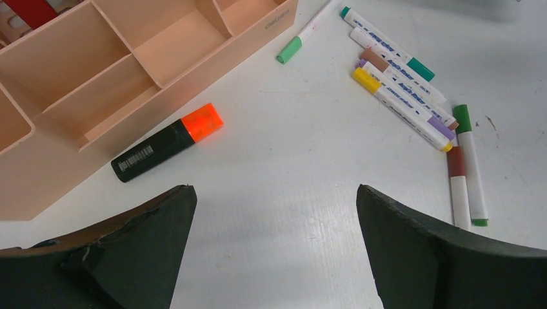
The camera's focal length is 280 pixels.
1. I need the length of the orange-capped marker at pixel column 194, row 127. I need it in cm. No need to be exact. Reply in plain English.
10 centimeters, roughly.
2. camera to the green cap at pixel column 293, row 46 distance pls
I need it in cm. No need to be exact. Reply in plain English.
29 centimeters from the camera.
